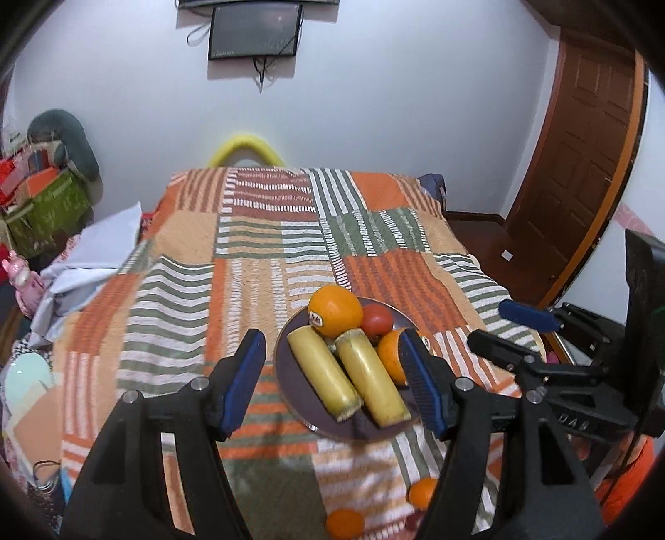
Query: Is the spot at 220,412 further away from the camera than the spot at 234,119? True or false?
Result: False.
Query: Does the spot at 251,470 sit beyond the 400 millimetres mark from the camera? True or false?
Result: False.
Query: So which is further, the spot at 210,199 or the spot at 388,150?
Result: The spot at 388,150.
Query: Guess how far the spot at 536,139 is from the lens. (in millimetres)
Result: About 1369 millimetres.
